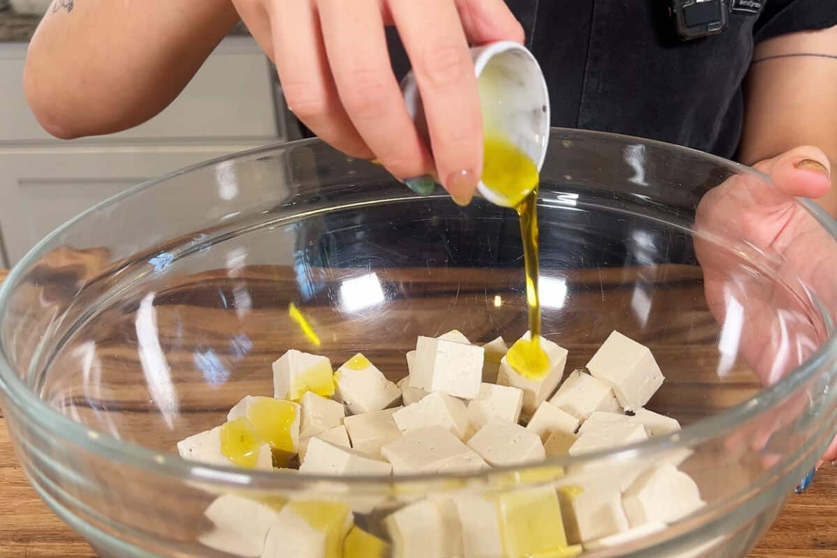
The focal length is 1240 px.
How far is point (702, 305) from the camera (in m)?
0.488
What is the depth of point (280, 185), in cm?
51.7
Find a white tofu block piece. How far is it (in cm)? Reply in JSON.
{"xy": [431, 453], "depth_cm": 40.6}
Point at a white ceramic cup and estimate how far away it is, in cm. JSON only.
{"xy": [510, 106], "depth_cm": 43.7}
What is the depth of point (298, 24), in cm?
36.8
